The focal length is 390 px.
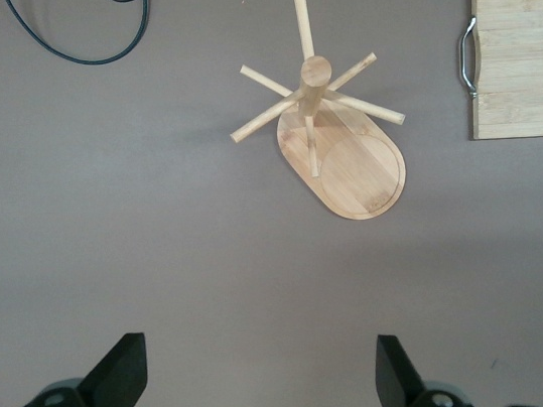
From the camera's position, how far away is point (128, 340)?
5.70 inches

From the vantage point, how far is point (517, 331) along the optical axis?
0.600 metres

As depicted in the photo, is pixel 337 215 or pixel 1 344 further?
pixel 1 344

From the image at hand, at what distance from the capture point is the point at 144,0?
23.21 inches

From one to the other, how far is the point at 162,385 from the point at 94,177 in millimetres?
353

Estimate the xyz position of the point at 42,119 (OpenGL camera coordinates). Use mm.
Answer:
(-354, 130, -615)

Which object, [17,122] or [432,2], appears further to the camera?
[17,122]

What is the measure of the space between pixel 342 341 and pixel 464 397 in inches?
8.73

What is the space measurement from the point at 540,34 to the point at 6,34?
791 mm

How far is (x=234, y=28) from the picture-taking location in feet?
1.934

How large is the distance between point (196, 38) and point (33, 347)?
56.0 cm

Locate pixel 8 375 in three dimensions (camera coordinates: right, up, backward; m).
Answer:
(-0.434, -0.284, -0.651)

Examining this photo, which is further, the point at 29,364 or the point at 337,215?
the point at 29,364

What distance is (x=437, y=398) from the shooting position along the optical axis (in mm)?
103

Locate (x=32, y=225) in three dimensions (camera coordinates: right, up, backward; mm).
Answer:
(-379, -35, -629)

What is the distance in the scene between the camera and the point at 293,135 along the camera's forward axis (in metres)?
0.586

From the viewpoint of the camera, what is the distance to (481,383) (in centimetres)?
60.9

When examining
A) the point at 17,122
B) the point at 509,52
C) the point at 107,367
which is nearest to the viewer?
the point at 107,367

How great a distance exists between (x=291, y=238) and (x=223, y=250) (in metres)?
0.109

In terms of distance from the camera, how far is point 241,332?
62.6 centimetres

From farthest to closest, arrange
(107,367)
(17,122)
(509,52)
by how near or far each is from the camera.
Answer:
(17,122)
(509,52)
(107,367)

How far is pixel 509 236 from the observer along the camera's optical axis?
0.589m

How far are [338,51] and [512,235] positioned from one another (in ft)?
1.273
